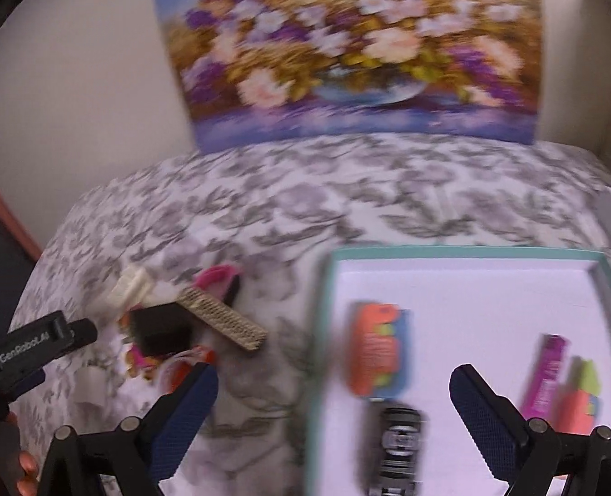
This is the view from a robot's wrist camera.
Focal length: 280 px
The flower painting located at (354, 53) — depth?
Roughly 32.6 cm.
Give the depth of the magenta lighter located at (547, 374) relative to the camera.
Roughly 13.4 cm.
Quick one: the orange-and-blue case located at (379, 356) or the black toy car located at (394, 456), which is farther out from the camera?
The orange-and-blue case.
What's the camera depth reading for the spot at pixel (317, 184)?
Roughly 34.3 cm.
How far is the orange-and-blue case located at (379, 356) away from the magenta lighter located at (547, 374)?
Roughly 13.8 cm.
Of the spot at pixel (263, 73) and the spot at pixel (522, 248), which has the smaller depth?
The spot at pixel (522, 248).
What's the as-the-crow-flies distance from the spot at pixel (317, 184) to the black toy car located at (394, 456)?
Roughly 29.9 cm.
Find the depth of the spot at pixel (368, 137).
Roughly 39.8 cm.
